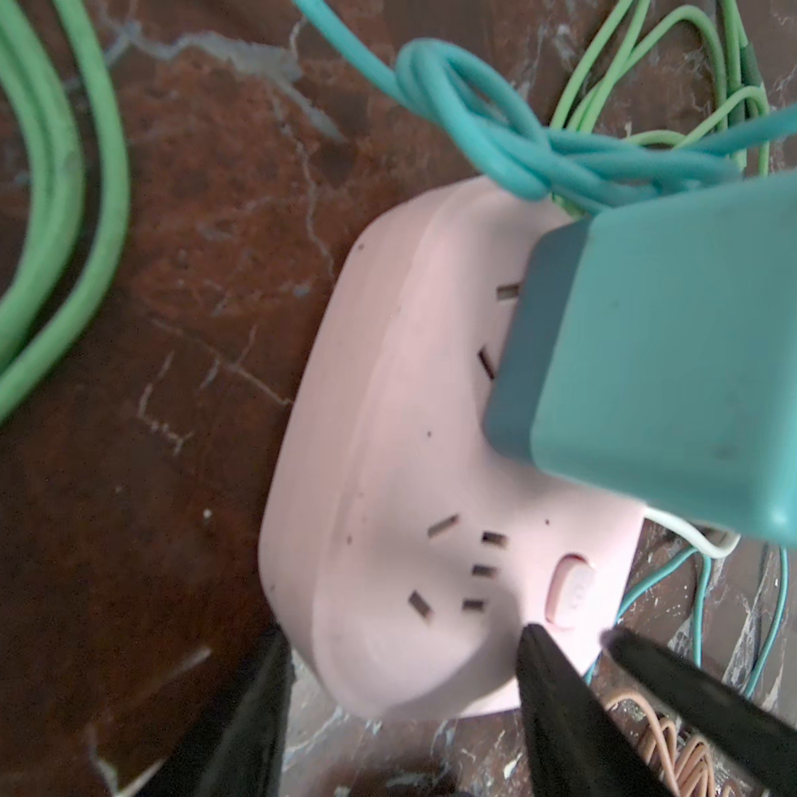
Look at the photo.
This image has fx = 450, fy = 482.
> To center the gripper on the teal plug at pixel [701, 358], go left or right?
right
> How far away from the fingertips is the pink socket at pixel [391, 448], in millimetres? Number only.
48
